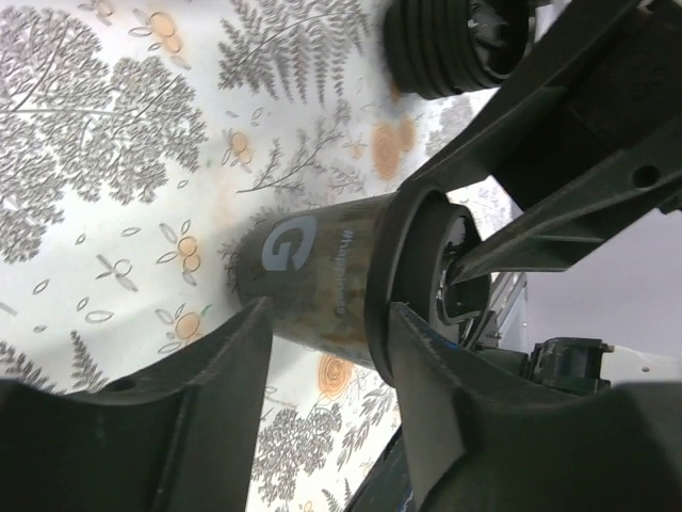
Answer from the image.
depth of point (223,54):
0.204 m
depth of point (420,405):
0.094 m
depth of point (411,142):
0.372 m
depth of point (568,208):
0.162 m
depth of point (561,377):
0.432 m
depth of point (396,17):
0.307 m
